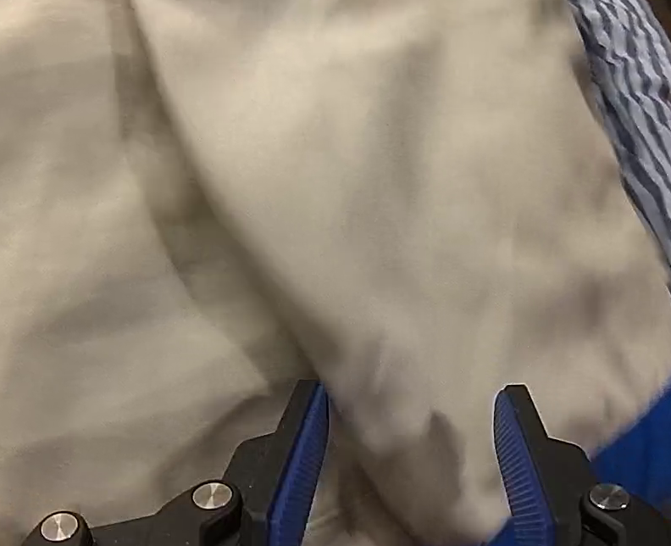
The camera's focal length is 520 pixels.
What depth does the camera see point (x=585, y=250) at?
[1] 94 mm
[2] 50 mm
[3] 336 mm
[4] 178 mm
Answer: 4
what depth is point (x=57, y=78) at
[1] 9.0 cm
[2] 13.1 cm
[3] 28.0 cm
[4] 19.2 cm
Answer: 2
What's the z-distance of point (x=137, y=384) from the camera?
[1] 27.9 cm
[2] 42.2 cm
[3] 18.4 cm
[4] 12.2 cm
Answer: 4
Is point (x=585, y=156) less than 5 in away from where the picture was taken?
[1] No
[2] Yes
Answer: 1
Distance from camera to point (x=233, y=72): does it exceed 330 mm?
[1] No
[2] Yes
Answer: 1
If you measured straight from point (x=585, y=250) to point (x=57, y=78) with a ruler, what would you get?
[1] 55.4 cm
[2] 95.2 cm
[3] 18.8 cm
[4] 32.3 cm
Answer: 3
